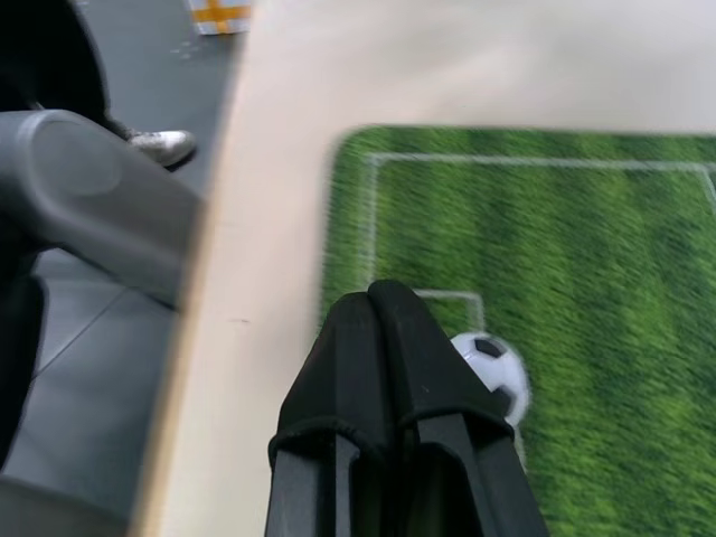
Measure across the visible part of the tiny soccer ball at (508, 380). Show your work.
Real size ≈ 2.0 cm
Edges: (474, 332), (528, 409)
Size in pixels = √((528 − 474)² + (409 − 332)²) = 94 px
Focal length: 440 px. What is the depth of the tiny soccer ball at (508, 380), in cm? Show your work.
Depth = focal length × real size ÷ size in pixels = 440 × 2.0 ÷ 94 = 9.4 cm
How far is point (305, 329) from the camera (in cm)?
12.2
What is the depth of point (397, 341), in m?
0.069
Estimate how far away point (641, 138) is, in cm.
14.8
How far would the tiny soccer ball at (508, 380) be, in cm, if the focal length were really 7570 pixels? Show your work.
Depth = focal length × real size ÷ size in pixels = 7570 × 2.0 ÷ 94 = 161.1 cm
